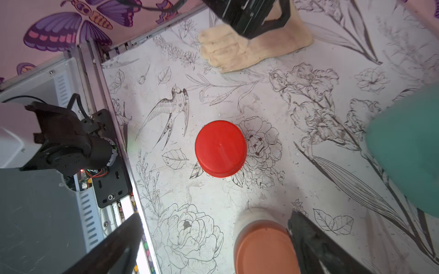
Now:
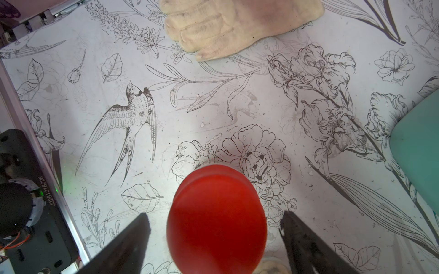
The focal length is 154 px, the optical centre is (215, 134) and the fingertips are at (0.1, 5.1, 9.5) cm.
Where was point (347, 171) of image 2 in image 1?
[328, 155]
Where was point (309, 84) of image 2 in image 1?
[300, 91]
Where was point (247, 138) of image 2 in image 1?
[250, 125]
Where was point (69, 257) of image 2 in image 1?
[127, 190]
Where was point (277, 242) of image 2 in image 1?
[268, 202]
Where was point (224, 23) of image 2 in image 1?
[240, 48]
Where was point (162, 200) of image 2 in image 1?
[188, 161]
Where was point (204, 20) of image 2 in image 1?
[226, 46]
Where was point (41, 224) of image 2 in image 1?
[113, 167]
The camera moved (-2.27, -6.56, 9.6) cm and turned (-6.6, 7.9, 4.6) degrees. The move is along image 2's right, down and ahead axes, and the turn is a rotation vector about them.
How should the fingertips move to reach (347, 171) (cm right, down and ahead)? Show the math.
In image 1: (328, 155)
Lens distortion: small
Without the rotation = (328, 155) rotated by (6.6, -7.9, -4.6) degrees = (298, 129)
Shift in x = 298 - 347 = -49 px
Pixels from centre = 298 - 215 = 83 px
Depth = (focal length * move right - pixels from centre * move ahead) / shift = (154 * (-2.27) - 83 * 9.6) / (-49) = (-349.58 - 796.8) / (-49) = -1146.38 / (-49) = 23.4 cm
Right of the camera ≈ 20.0 cm
Down from the camera ≈ 5.3 cm
Offset = (right, down, depth) - fingertips = (20.0, 5.3, 23.4) - (0.1, 5.1, 9.5) = (19.9, 0.2, 13.9) cm
Between the fingers? no
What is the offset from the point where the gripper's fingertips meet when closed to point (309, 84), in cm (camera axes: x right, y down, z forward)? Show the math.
In image 1: (300, 91)
Lens distortion: small
Without the rotation = (300, 91) rotated by (6.6, -7.9, -4.6) degrees = (273, 69)
Shift in x = 273 - 309 = -36 px
Pixels from centre = 273 - 215 = 58 px
Depth = (focal length * move right - pixels from centre * move ahead) / shift = (154 * (-2.27) - 58 * 9.6) / (-36) = (-349.58 - 556.8) / (-36) = -906.38 / (-36) = 25.2 cm
Right of the camera ≈ 15.3 cm
Down from the camera ≈ -7.6 cm
Offset = (right, down, depth) - fingertips = (15.3, -7.6, 25.2) - (0.1, 5.1, 9.5) = (15.2, -12.7, 15.7) cm
Between the fingers? no
